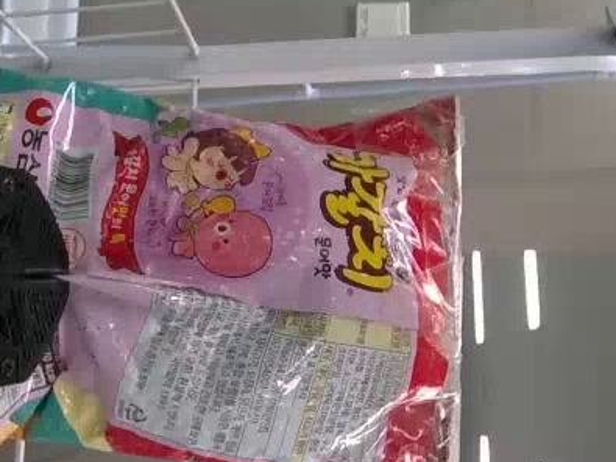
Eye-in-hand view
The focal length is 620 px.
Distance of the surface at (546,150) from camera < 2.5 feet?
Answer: No.
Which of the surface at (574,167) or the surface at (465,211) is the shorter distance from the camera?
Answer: It's the surface at (574,167).
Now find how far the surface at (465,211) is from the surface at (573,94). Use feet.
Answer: 1.2 feet or so.
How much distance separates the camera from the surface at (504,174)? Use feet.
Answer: I'd say 4.4 feet.
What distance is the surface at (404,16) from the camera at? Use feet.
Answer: It's about 4.6 feet away.
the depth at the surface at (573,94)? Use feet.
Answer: I'd say 4.4 feet.
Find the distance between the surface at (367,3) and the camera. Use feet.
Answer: Depth: 4.7 feet.
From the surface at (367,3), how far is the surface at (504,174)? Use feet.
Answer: About 1.6 feet apart.
